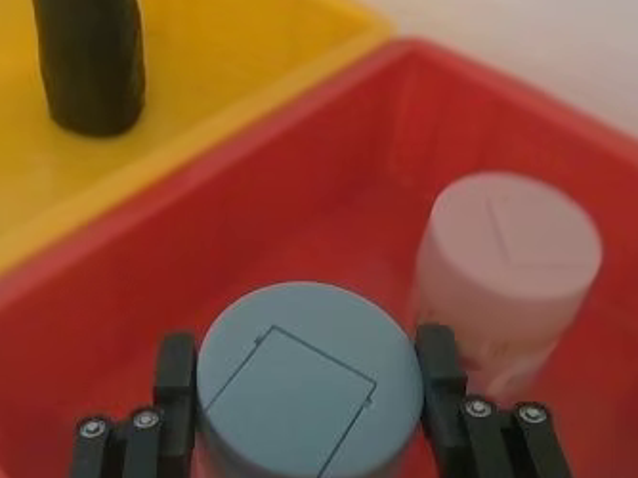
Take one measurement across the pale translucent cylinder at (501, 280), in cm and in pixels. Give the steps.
True span ≈ 4.7 cm
Edge pixels: (425, 235), (569, 322)
Apparent span = √((569 − 425)² + (322 − 235)²) = 168 px
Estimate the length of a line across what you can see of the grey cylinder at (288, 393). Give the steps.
True span ≈ 4.8 cm
Edge pixels: (197, 393), (421, 393)
Apparent span = 421 − 197 = 224 px
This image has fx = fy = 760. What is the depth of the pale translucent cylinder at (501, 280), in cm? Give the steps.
Depth = focal length × true span ÷ apparent span = 760 × 4.7 ÷ 168 = 21.3 cm
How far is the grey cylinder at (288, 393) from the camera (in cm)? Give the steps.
Depth = focal length × true span ÷ apparent span = 760 × 4.8 ÷ 224 = 16.3 cm
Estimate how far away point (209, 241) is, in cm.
26.8
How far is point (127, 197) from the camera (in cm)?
23.8
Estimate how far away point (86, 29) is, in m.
0.32
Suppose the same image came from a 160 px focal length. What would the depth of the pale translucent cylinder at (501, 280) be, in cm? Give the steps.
Depth = focal length × true span ÷ apparent span = 160 × 4.7 ÷ 168 = 4.5 cm
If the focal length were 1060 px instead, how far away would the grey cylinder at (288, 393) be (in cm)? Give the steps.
Depth = focal length × true span ÷ apparent span = 1060 × 4.8 ÷ 224 = 22.7 cm
